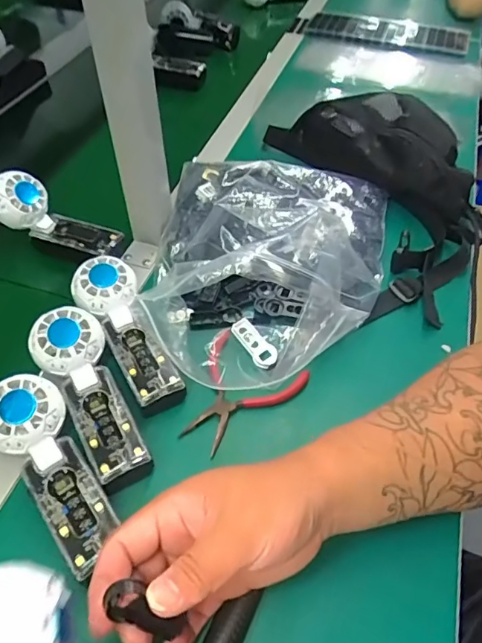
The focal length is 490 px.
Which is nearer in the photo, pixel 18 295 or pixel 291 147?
pixel 18 295

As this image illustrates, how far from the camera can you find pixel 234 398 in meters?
0.450

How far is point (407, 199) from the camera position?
0.624m

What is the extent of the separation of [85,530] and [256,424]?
0.541ft

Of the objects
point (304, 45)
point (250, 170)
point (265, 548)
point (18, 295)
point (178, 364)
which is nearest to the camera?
point (265, 548)

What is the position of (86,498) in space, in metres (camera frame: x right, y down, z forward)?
(-0.116, 0.133, 0.371)

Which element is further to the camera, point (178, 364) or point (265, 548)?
point (178, 364)

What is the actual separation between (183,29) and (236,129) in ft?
0.749

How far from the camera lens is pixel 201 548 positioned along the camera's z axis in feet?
0.916

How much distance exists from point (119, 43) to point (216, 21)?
2.246 ft

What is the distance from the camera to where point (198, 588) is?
270 mm

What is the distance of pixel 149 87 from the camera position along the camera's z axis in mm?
460

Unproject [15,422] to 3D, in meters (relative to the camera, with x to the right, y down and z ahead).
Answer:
(-0.174, 0.078, 0.382)

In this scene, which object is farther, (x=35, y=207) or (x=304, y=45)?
(x=304, y=45)

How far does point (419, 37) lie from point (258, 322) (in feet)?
2.751

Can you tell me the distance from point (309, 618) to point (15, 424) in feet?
0.856

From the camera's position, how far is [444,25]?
0.992 metres

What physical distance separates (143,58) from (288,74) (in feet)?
1.655

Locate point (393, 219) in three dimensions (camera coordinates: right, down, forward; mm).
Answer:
(196, -131, 635)

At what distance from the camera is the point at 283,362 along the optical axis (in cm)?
47.5

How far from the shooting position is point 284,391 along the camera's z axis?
458 millimetres

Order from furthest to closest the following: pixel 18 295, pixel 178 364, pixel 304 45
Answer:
pixel 304 45, pixel 18 295, pixel 178 364

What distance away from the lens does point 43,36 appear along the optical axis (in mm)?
1611
